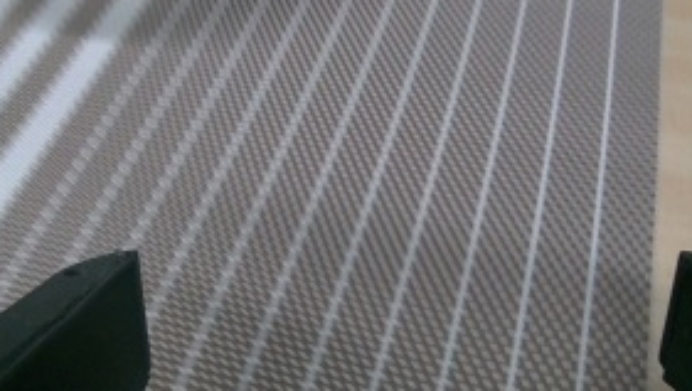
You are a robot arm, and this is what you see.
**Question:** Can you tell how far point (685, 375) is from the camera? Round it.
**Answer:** 8 centimetres

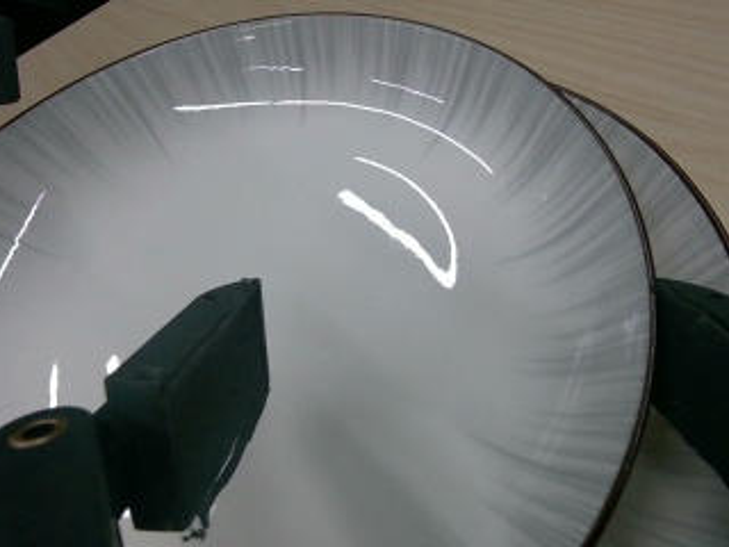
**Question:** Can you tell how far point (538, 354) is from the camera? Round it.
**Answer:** 12 centimetres

